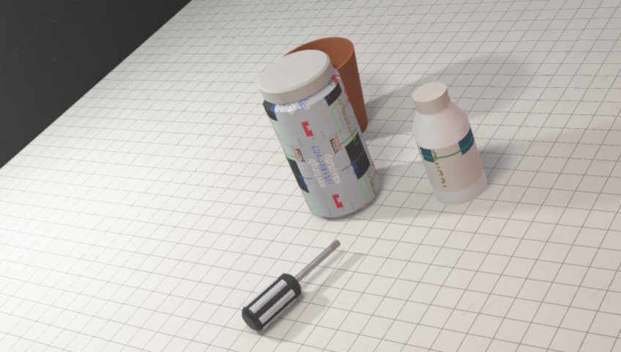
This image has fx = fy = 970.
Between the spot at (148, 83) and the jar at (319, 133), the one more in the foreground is the jar at (319, 133).
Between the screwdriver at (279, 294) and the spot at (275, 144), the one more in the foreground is the screwdriver at (279, 294).
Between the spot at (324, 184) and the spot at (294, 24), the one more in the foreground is the spot at (324, 184).
